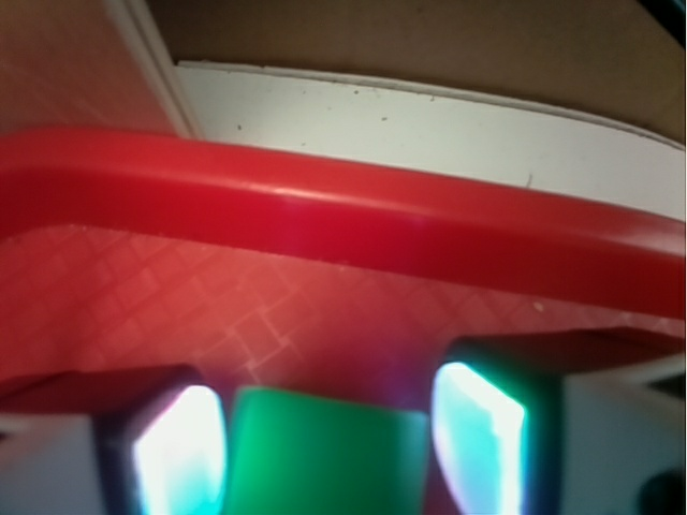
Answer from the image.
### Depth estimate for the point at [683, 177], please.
101mm.

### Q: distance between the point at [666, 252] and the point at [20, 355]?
149mm.

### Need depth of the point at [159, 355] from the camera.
80mm.

